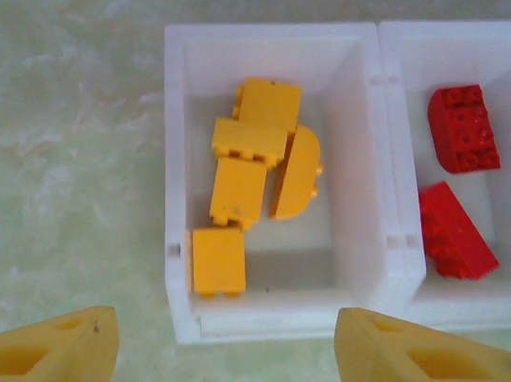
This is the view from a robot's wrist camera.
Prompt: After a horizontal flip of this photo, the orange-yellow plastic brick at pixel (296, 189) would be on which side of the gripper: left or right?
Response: Left.

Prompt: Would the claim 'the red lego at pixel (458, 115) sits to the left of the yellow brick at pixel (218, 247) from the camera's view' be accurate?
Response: No.

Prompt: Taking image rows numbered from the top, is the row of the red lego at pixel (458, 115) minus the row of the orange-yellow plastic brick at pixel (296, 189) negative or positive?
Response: Negative.

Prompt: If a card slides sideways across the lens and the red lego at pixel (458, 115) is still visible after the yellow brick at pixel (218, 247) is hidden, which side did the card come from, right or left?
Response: Left.

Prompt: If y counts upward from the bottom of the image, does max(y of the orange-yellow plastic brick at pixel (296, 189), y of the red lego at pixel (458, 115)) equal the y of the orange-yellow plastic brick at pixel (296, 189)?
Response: No.

